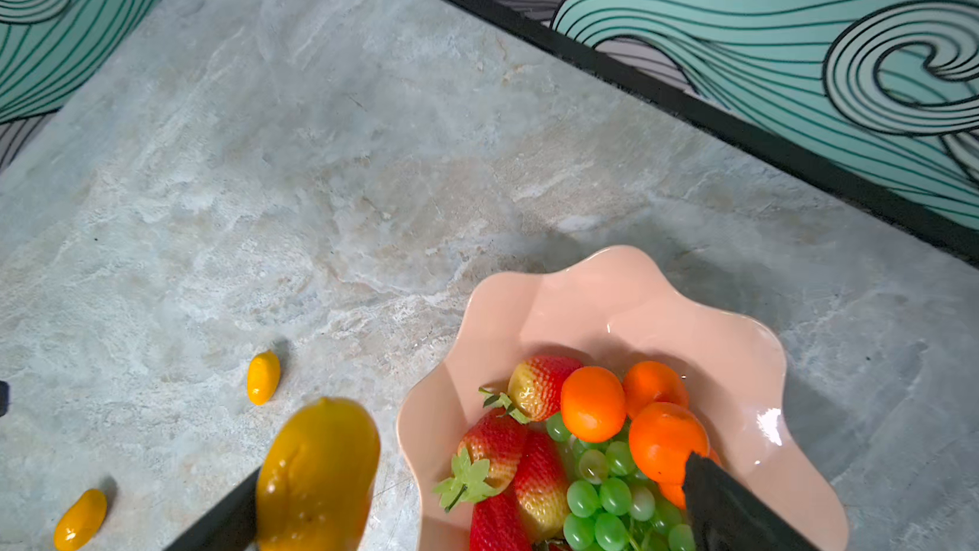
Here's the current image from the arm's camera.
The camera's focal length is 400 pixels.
Q: My fingers vs the round orange tangerine @ (592,400): how far apart, left to right? I need it in cm. A rough figure will do. Don't use digits.
A: right seven centimetres
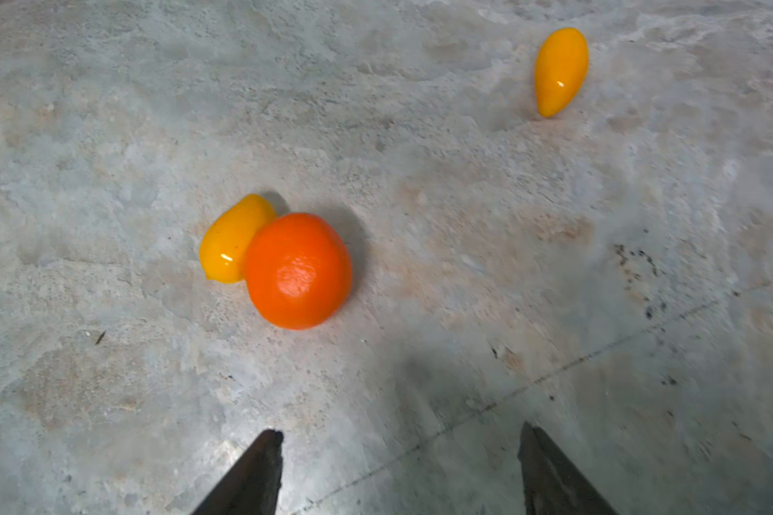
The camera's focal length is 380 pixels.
Q: My fingers vs the tangerine @ (296,269): how far apart, left to right? I need it in cm. A rough figure will do. Don't use digits.
A: left four centimetres
